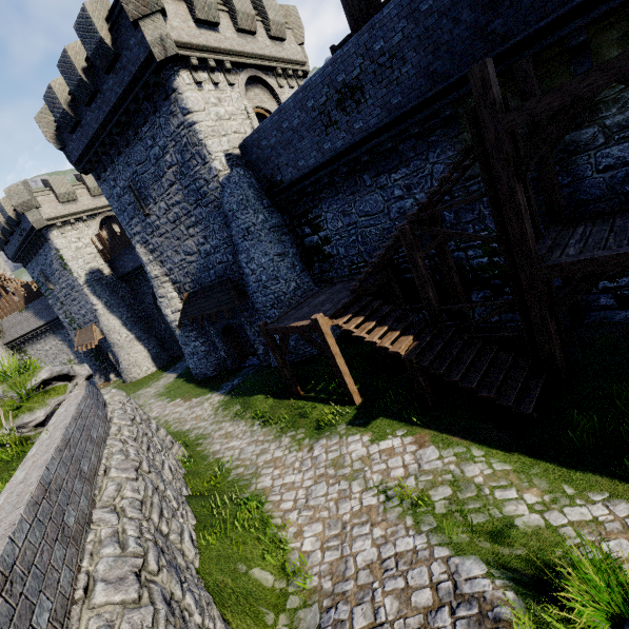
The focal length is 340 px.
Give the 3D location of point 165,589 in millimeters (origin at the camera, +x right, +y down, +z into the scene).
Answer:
(-1883, 3488, 4156)

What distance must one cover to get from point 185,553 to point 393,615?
3.54 meters

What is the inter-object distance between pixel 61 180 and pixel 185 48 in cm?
1955

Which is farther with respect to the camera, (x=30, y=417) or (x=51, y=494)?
(x=30, y=417)

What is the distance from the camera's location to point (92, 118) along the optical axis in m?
16.6

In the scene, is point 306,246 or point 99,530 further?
point 306,246

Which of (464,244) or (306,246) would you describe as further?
(306,246)

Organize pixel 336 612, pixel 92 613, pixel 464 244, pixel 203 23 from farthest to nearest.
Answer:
pixel 203 23
pixel 464 244
pixel 336 612
pixel 92 613

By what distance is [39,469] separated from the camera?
14.2 feet

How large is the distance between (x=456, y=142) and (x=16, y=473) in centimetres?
1253

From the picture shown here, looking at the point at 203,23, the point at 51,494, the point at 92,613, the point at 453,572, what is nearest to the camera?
the point at 92,613

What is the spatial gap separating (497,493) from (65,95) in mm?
23511

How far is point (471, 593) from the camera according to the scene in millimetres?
4431

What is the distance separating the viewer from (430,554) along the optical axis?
209 inches

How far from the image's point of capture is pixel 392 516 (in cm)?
649

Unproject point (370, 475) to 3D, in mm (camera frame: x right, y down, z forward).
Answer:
(1296, 3766, 7780)

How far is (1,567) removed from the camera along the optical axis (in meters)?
2.78

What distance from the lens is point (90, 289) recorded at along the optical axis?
27.6 metres

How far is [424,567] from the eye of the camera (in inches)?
204

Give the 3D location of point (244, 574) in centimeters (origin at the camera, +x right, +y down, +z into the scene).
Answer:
(-129, 482, 610)

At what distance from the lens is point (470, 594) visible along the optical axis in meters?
4.42

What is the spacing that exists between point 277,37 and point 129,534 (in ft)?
72.9

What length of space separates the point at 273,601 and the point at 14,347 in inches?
2045
